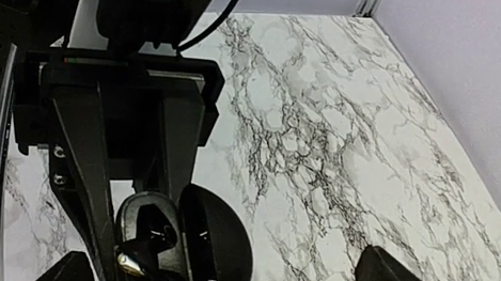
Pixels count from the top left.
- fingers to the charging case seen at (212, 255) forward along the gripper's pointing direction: 0.7 cm
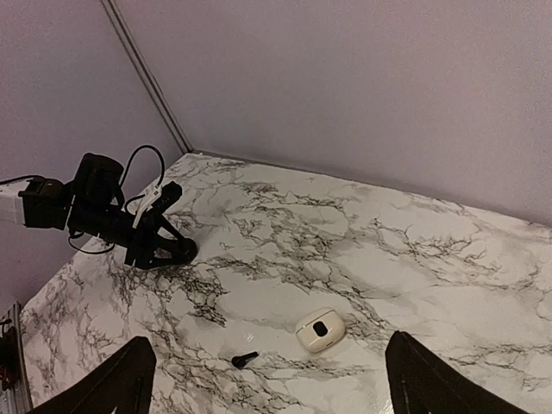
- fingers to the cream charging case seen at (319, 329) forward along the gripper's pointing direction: 15.0 cm
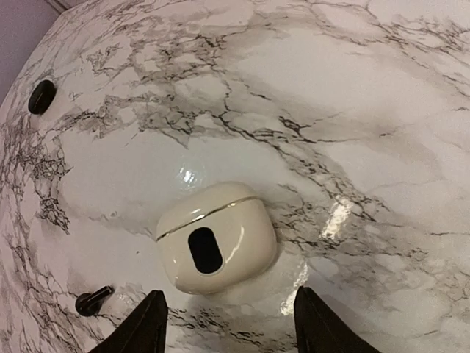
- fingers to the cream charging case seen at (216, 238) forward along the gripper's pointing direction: 1.5 cm
